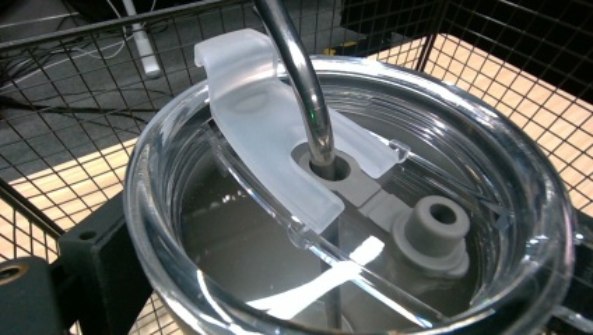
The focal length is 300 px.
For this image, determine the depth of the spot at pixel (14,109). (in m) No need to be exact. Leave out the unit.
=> 1.3
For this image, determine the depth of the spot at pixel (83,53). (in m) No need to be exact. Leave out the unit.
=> 1.6
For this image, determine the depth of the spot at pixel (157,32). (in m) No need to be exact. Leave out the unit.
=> 1.8
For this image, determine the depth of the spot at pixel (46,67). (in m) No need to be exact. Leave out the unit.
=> 1.5
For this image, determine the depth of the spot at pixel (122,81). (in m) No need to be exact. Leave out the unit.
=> 1.5
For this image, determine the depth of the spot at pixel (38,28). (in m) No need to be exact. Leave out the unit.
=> 1.7
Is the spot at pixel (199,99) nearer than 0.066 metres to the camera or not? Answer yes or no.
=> no
